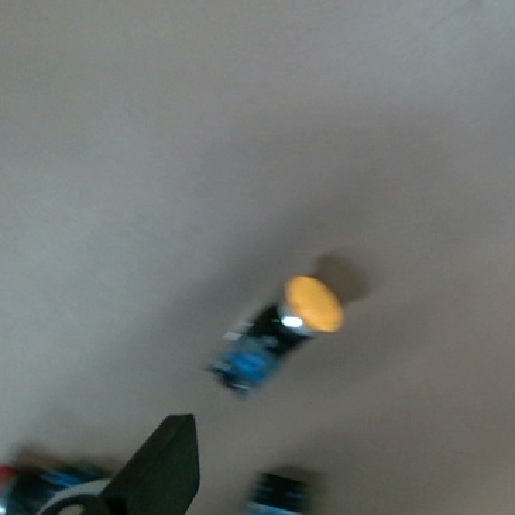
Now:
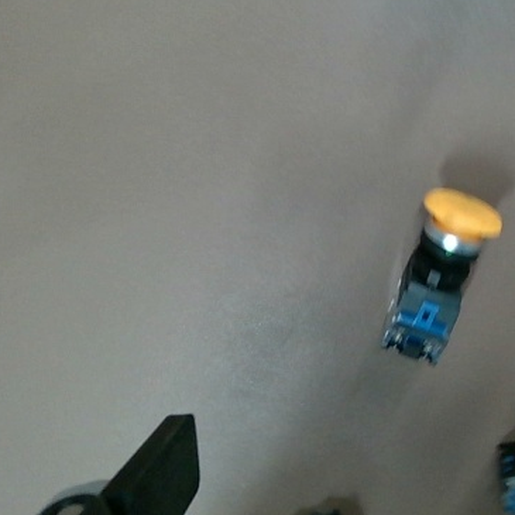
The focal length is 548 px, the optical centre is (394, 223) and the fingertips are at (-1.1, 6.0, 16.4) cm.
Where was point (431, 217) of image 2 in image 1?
[285, 299]
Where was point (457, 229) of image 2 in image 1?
[303, 316]
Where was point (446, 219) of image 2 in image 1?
[298, 305]
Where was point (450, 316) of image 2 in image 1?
[270, 373]
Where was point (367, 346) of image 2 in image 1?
[195, 355]
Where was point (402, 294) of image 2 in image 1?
[240, 339]
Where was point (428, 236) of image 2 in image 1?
[277, 311]
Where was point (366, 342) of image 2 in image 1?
[199, 354]
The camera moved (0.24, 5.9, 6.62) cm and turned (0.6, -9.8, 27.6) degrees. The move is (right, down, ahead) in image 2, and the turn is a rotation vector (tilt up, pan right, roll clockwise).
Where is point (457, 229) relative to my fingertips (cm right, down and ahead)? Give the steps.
In image 1: (303, 316)
Lens distortion: small
With the camera's turn undone = (303, 316) rotated by (-0.6, 9.8, -27.6) degrees = (448, 330)
Parallax in y = 330 - 229 = 101 px
Pixels from centre = 330 - 223 = 107 px
Depth = (focal length * move down - pixels from centre * move ahead) / parallax = (548 * 5.9 - 107 * 6.62) / 101 = (3233.2 - 708.34) / 101 = 2524.86 / 101 = 25.0 cm
Right of the camera = (x - centre x) * depth / focal length = (457 - 394) * 25.0 / 548 = 2.9 cm
Down from the camera = (y - centre y) * depth / focal length = (229 - 223) * 25.0 / 548 = 0.3 cm
Offset = (right, down, depth) - fingertips = (2.9, 0.3, 25.0) - (-1.1, 6.0, 16.4) = (4.0, -5.7, 8.6) cm
Between the fingers? no
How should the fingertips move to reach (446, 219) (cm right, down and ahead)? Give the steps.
In image 1: (298, 305)
Lens distortion: small
With the camera's turn undone = (298, 305) rotated by (-0.6, 9.8, -27.6) degrees = (439, 323)
Parallax in y = 323 - 219 = 104 px
Pixels from centre = 323 - 223 = 100 px
Depth = (focal length * move down - pixels from centre * move ahead) / parallax = (548 * 5.9 - 100 * 6.62) / 104 = (3233.2 - 662) / 104 = 2571.2 / 104 = 24.7 cm
Right of the camera = (x - centre x) * depth / focal length = (446 - 394) * 24.7 / 548 = 2.3 cm
Down from the camera = (y - centre y) * depth / focal length = (219 - 223) * 24.7 / 548 = -0.2 cm
Offset = (right, down, depth) - fingertips = (2.3, -0.2, 24.7) - (-1.1, 6.0, 16.4) = (3.4, -6.2, 8.3) cm
Between the fingers? no
